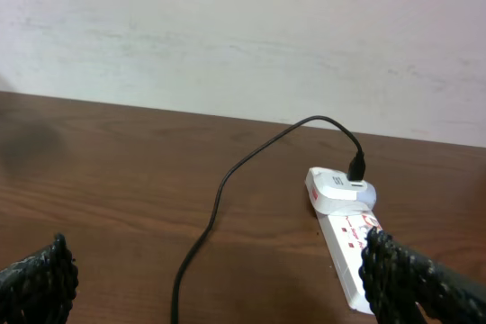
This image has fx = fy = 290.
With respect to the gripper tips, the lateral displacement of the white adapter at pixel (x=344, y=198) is 14.6 centimetres right.
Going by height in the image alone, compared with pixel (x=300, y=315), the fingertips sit higher.
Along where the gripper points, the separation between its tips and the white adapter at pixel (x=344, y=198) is 20.8 centimetres.
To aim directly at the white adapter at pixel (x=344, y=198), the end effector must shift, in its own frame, down.
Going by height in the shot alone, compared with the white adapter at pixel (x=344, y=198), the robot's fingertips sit lower.
